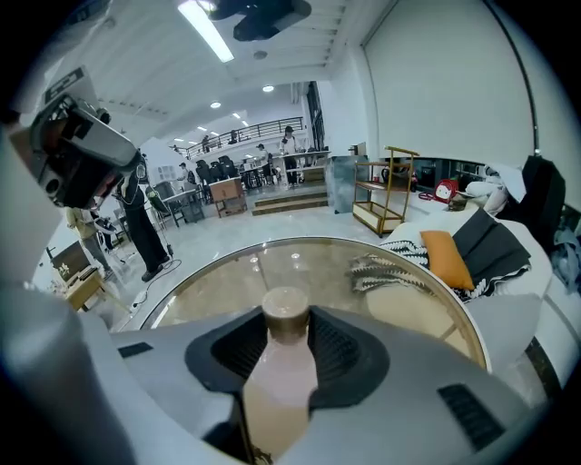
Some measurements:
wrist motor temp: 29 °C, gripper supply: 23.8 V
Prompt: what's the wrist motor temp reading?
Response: The wrist motor is at 29 °C.

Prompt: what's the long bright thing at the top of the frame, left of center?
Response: It's a strip light on the ceiling.

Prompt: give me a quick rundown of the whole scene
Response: Wide fisheye view of a bright, open indoor space with white walls and desks toward the back. The gripper is over a round table in the foreground, with a seat holding cushions on the right. A few people are around the room, and another piece of robotic-looking hardware is at upper left.

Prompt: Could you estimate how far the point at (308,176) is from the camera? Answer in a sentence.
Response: Measured from the camera, the point at (308,176) is 366 centimetres away.

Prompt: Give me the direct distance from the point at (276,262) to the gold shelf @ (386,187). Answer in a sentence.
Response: As the crow flies, the point at (276,262) to the gold shelf @ (386,187) is 116 centimetres.

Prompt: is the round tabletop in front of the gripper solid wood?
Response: No, it looks like glass.

